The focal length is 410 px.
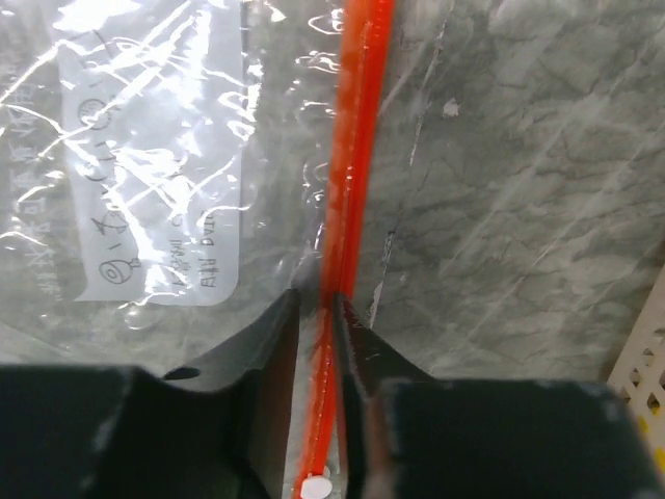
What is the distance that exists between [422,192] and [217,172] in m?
0.068

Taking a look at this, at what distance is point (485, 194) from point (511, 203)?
0.034 feet

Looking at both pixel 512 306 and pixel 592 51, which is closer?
pixel 592 51

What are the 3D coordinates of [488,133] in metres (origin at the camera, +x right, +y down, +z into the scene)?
(0.051, -0.038, 0.131)

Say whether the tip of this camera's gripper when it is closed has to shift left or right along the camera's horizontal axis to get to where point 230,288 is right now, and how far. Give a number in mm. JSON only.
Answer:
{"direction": "left", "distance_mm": 31}

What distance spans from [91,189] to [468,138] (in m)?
0.122

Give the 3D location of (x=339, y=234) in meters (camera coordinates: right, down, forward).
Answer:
(0.003, -0.006, 0.142)

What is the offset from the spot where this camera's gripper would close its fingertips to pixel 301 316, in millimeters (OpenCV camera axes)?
(-5, 7, 7)

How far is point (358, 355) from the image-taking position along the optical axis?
0.088m

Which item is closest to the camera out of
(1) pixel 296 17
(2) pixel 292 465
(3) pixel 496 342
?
(1) pixel 296 17

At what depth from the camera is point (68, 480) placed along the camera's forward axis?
2.8cm

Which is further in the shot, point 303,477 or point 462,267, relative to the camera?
point 303,477

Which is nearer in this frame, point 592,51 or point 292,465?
point 592,51

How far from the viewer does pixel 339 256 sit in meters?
0.145

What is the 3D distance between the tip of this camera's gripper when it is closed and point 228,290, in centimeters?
3.2

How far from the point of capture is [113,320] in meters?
0.152

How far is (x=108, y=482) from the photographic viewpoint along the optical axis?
3.1 centimetres

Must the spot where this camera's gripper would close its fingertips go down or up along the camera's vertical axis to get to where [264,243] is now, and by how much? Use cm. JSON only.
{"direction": "up", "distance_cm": 2.1}

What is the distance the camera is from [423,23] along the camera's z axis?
115 millimetres

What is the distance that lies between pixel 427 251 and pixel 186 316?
0.093 m

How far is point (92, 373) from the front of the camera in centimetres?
3.3

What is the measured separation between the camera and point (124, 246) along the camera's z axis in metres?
0.139

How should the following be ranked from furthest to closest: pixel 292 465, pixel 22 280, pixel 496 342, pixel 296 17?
pixel 292 465 > pixel 496 342 > pixel 22 280 > pixel 296 17

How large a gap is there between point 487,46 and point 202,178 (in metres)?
0.096

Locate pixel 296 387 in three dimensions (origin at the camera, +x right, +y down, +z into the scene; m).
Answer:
(-0.015, 0.057, 0.172)

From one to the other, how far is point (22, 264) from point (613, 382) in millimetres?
231

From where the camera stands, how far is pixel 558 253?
152 mm
